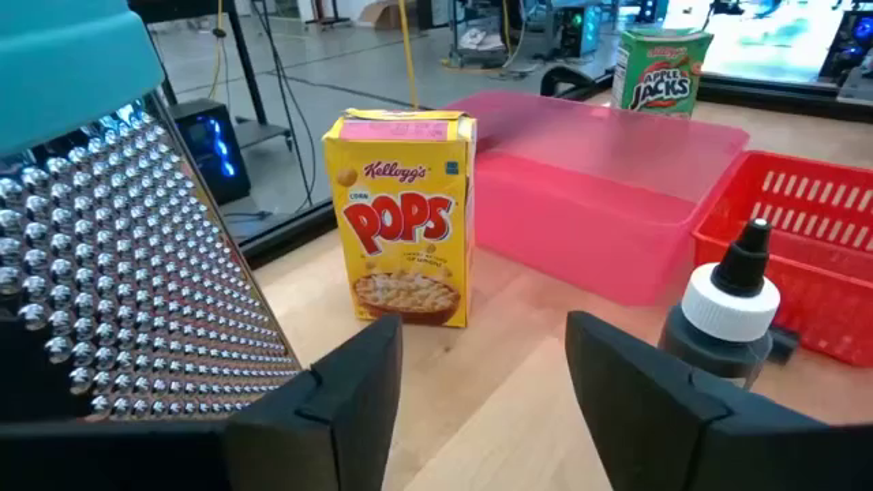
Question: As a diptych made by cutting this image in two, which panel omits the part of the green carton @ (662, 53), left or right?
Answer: Left.

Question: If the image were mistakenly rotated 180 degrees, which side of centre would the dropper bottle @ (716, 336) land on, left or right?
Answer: Left.

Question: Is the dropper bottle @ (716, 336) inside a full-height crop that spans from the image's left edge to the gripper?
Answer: No.

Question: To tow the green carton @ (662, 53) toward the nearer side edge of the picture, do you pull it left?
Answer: No.

